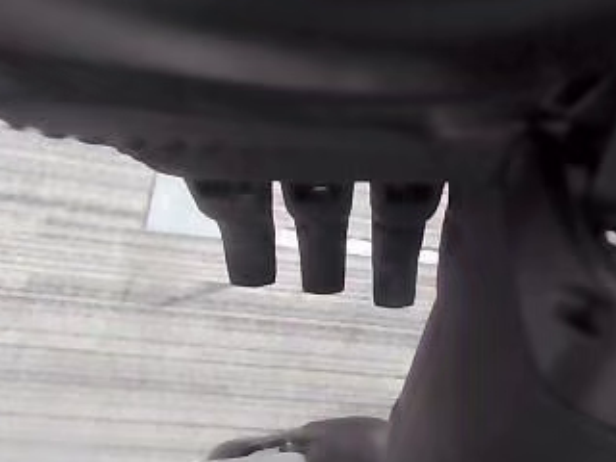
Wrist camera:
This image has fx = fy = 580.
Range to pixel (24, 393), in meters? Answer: 0.607 meters.
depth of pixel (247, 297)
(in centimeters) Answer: 65.1 centimeters.
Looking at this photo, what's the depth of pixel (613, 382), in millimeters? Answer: 52 millimeters.
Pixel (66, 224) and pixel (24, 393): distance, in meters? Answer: 0.179 meters.
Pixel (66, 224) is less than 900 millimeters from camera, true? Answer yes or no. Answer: Yes.
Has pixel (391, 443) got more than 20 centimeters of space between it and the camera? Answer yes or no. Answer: No.
